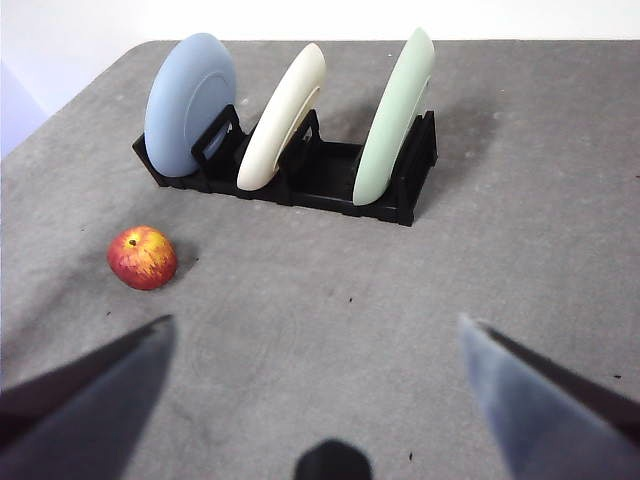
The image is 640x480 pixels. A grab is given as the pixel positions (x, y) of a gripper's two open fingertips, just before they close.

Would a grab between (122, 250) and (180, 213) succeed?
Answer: No

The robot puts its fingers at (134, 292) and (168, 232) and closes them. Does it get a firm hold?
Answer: Yes

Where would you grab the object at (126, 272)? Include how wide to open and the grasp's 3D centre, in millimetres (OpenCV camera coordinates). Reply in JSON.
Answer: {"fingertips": [[113, 285], [175, 236]], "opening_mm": 90, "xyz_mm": [-220, 26, 544]}

